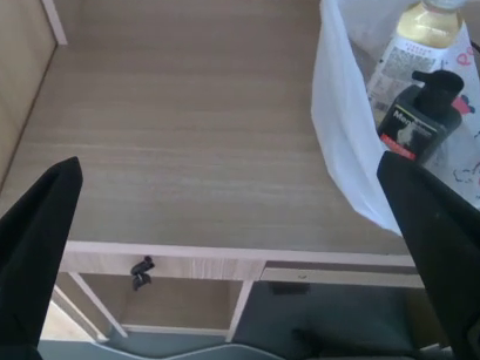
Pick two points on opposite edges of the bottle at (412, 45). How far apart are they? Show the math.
Real size: about 5.6 cm
Opposite edges: (394, 36), (440, 59)
Apparent size = sqrt((440 - 394)^2 + (59 - 36)^2) = 51 px
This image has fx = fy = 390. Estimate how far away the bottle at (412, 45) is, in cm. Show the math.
Distance = focal length * real size / apparent size = 390 * 5.6 / 51 = 42.8 cm
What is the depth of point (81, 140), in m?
0.502
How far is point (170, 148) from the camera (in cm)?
49.5
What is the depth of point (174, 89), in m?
0.552
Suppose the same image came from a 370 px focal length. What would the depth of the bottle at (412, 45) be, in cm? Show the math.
Distance = focal length * real size / apparent size = 370 * 5.6 / 51 = 40.6 cm
